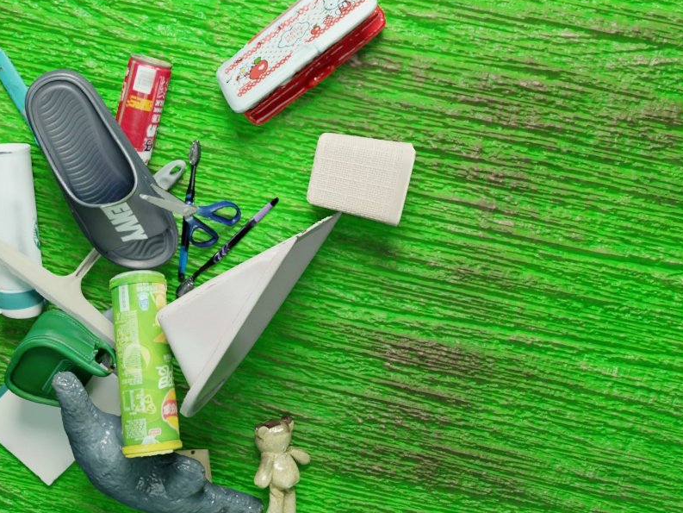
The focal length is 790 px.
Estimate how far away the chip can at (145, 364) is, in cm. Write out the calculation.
Opposite edges: (138, 270), (153, 455)
True size across the line of sight ≈ 22.5 cm
Size in the image = √((153 − 138)² + (455 − 270)²) = 186 px
Depth = focal length × true size / size in the image = 790 × 22.5 / 186 = 95.6 cm
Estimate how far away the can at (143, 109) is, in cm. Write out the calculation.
Opposite edges: (166, 61), (142, 160)
True size across the line of sight ≈ 12.4 cm
Size in the image = √((166 − 142)² + (160 − 61)²) = 102 px
Depth = focal length × true size / size in the image = 790 × 12.4 / 102 = 96.0 cm
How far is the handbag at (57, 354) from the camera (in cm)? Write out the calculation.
Opposite edges: (77, 320), (22, 398)
True size across the line of sight ≈ 12.2 cm
Size in the image = √((77 − 22)² + (398 − 320)²) = 95 px
Depth = focal length × true size / size in the image = 790 × 12.2 / 95 = 101.5 cm
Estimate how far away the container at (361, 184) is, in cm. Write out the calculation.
Opposite edges: (313, 163), (408, 186)
True size across the line of sight ≈ 11.7 cm
Size in the image = √((408 − 313)² + (186 − 163)²) = 98 px
Depth = focal length × true size / size in the image = 790 × 11.7 / 98 = 94.3 cm
